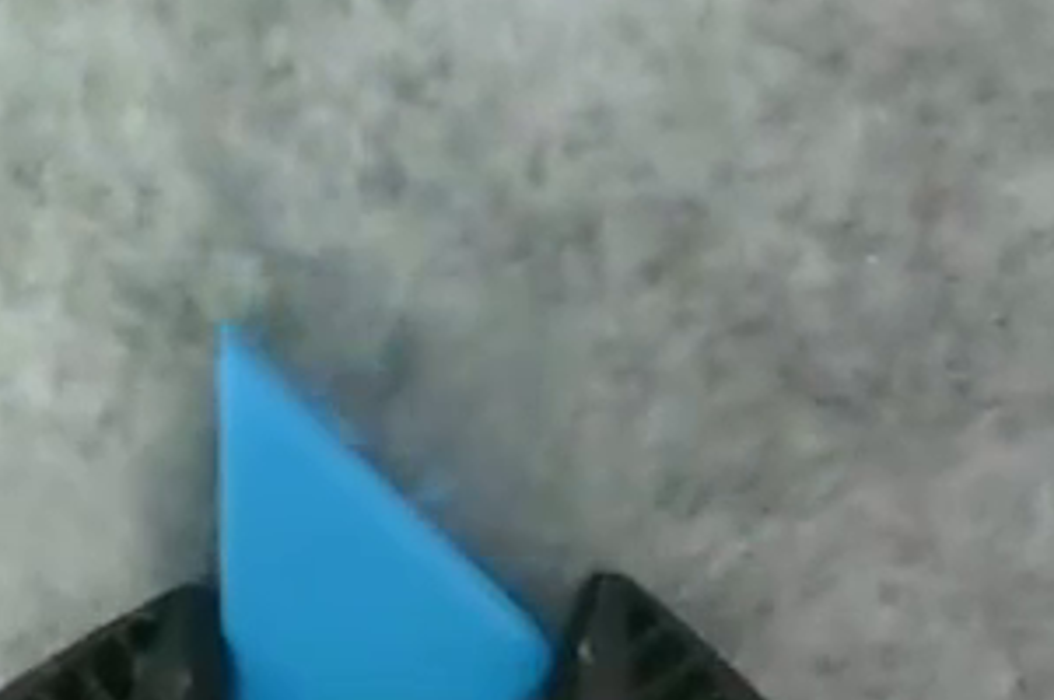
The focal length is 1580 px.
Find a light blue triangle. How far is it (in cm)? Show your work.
Position in the image: (334, 568)
Edge pixels: (234, 656), (549, 649)
Span in the image = sqrt((549 - 234)^2 + (656 - 649)^2) = 315 px
True span: about 2.3 cm
Depth = focal length * true span / span in the image = 1580 * 2.3 / 315 = 11.5 cm
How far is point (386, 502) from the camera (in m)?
0.11
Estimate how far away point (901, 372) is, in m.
0.12
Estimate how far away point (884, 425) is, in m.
0.12
